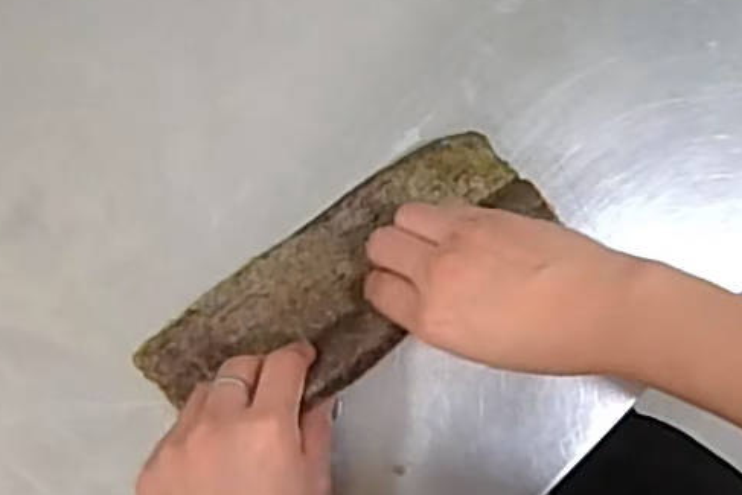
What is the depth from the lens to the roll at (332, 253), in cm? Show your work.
Edge pixels: (173, 409), (509, 166)
Actual size across the line of sight ≈ 20.2 cm
Size in the image = √((509 - 173)² + (409 - 166)²) = 415 px
Focal length ≈ 950 px
Depth = focal length · actual size / size in the image = 950 · 20.2 / 415 = 46.2 cm
